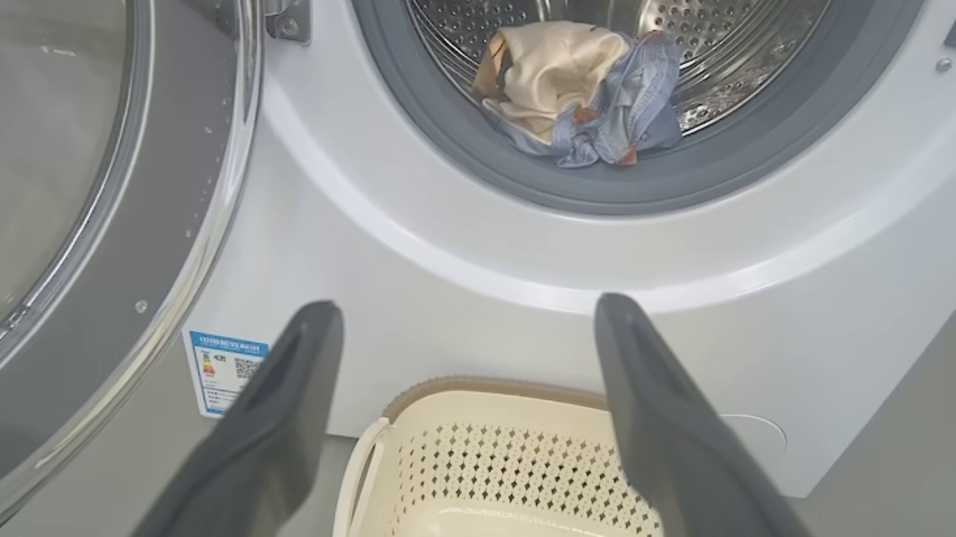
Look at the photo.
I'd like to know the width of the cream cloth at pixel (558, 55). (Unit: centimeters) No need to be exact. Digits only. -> 8
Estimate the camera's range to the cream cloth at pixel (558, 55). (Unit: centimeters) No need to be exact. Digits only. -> 42
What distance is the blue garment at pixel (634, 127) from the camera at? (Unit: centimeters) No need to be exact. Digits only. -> 43
